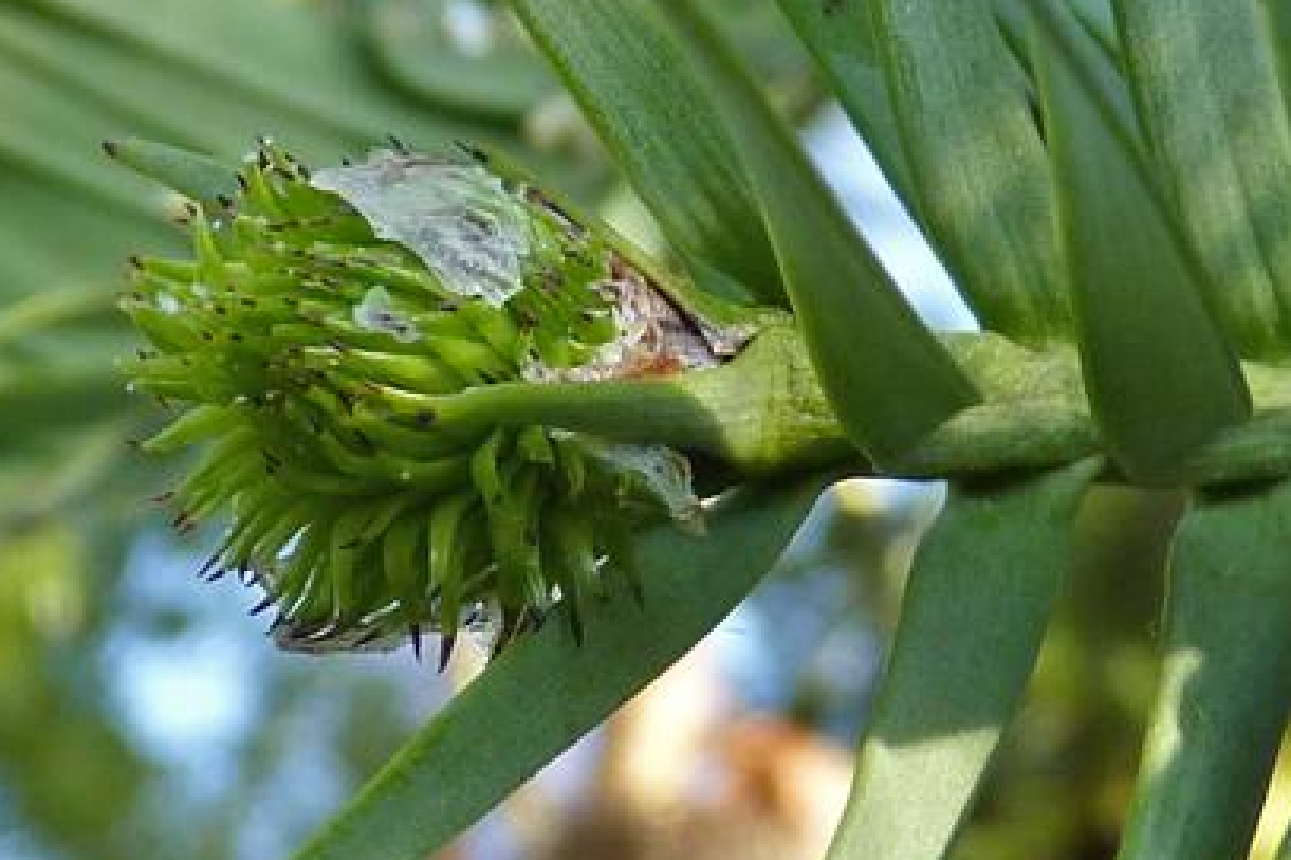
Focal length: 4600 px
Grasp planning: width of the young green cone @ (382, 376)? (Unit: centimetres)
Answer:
2.3 centimetres.
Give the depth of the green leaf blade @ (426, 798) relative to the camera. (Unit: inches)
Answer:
7.8 inches.
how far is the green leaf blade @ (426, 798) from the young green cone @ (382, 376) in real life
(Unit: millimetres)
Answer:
19 millimetres.
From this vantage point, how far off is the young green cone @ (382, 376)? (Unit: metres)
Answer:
0.203 metres.
